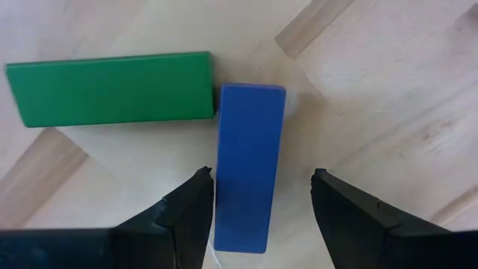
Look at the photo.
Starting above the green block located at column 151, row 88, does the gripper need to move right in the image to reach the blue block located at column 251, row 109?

Yes

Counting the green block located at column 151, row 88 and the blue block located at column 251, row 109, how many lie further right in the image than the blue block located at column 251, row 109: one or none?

None

